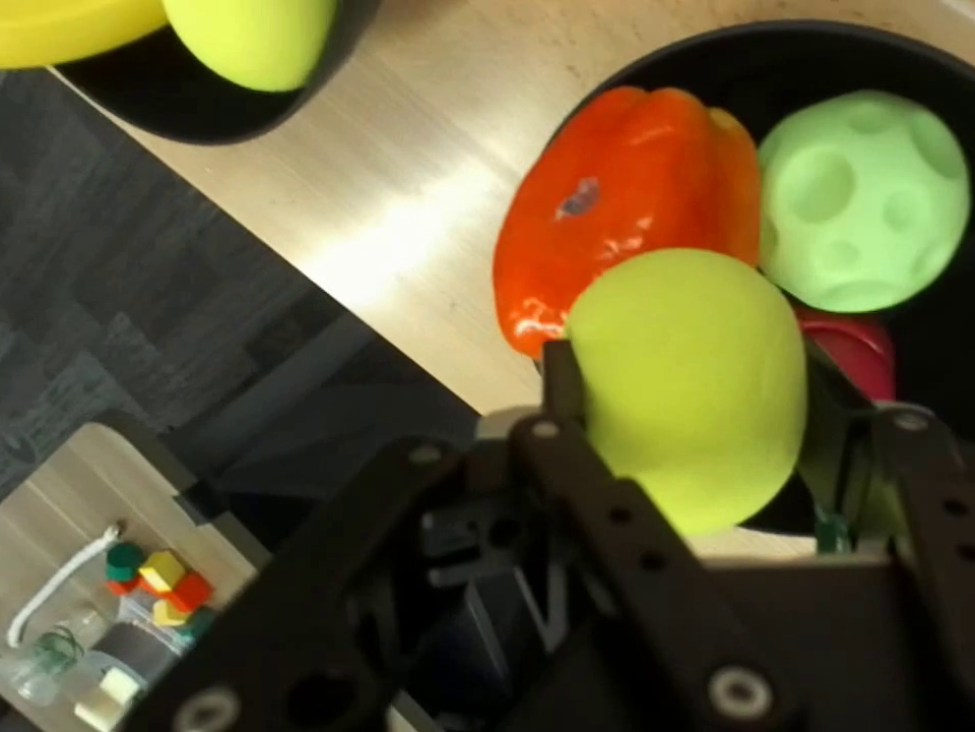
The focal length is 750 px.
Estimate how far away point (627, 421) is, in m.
0.143
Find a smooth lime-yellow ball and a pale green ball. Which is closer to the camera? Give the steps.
Smooth lime-yellow ball: at (684, 397), depth ≈ 14.1 cm
Pale green ball: at (866, 203), depth ≈ 18.9 cm
Comparison: 14.1 < 18.9
Closer: smooth lime-yellow ball
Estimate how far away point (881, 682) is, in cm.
7.7
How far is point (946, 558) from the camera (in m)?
0.085
